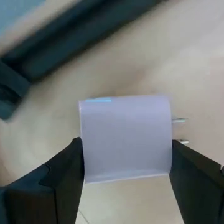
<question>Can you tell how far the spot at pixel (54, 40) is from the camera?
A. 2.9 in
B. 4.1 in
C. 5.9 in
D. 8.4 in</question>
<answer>B</answer>
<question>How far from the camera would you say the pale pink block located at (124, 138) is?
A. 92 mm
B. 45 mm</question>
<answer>A</answer>
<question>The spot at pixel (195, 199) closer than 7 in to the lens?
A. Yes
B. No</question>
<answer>A</answer>
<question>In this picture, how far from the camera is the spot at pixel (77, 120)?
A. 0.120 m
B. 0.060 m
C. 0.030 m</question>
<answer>A</answer>
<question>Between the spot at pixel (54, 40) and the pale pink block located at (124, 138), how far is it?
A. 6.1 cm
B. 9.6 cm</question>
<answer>A</answer>
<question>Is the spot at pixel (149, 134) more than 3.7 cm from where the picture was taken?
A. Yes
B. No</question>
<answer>A</answer>
